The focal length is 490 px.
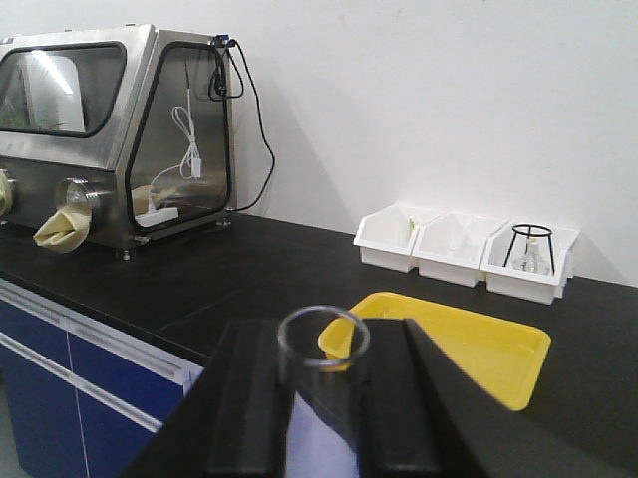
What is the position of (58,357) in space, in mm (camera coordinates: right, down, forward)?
(-627, 317, 1196)

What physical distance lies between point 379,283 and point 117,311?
22.34 inches

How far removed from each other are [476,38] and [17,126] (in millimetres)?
1303

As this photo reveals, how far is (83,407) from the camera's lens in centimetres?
118.5

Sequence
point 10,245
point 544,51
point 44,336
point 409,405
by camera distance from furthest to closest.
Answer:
point 10,245, point 44,336, point 544,51, point 409,405

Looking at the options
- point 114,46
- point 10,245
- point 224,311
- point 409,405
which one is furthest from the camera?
point 10,245

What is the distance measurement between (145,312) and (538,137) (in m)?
0.968

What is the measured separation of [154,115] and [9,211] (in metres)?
0.568

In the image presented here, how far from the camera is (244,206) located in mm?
1749

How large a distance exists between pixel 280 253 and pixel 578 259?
743mm

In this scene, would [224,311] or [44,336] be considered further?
[44,336]

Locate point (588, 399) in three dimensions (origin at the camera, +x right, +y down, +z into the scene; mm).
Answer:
(389, 252, 719)

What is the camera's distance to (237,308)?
39.88 inches

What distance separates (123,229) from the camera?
126.1 cm

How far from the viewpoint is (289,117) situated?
1.563 m

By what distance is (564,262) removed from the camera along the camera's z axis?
1.016 m

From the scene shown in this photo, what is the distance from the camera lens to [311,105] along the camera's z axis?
150.6 centimetres

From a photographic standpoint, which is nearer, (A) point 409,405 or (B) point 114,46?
(A) point 409,405

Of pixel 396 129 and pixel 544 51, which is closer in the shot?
pixel 544 51

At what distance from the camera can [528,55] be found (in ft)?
3.764

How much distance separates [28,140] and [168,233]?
0.468 m

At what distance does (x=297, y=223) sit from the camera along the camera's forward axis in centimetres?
163.9

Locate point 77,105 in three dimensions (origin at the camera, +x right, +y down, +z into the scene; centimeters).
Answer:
(-72.9, -36.5, 149.6)
